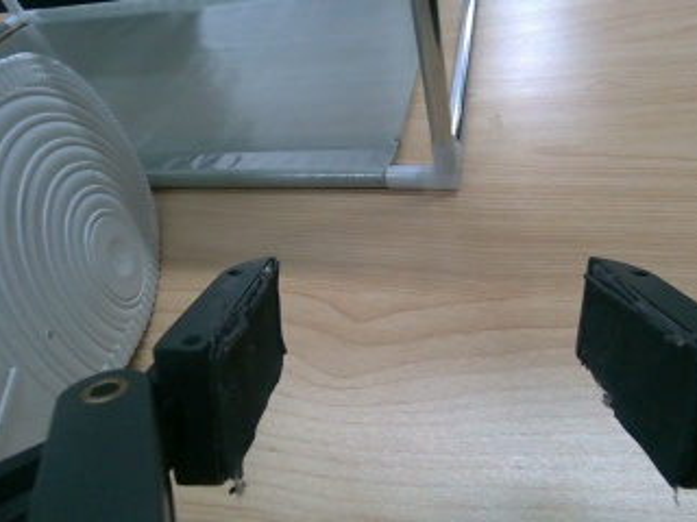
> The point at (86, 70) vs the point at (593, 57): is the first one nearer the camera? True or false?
False.
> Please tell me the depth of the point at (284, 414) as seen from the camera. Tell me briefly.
Looking through the camera, the point at (284, 414) is about 17.6 cm away.
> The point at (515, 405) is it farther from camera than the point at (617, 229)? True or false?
False.
